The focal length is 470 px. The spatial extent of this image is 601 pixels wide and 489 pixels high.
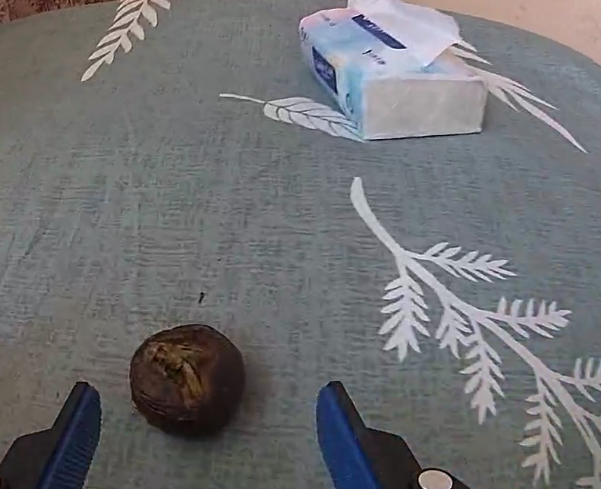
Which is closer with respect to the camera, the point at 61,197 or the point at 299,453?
the point at 299,453

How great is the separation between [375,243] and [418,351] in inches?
2.36

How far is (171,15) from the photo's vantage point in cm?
40.6

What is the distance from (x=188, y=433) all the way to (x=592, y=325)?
18.5 centimetres

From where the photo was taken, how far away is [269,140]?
0.272 metres

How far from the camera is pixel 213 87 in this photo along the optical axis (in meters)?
0.323

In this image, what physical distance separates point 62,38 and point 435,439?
1.548ft

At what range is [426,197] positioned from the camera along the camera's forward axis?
9.55 inches

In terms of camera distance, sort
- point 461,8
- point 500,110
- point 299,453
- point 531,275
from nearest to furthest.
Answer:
point 299,453 → point 531,275 → point 500,110 → point 461,8

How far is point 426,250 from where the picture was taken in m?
0.214

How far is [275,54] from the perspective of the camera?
0.368 m

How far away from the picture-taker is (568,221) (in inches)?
9.44

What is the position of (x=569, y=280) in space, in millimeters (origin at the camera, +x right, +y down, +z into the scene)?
(138, 15, 208)

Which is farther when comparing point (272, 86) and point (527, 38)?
point (527, 38)

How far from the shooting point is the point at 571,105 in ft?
1.159

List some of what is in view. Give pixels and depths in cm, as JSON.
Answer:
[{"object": "dark brown round fruit", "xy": [188, 379], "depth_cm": 13.9}]

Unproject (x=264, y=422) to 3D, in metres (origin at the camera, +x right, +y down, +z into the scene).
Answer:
(-0.011, 0.061, 0.152)

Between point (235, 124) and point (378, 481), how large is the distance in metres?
0.245
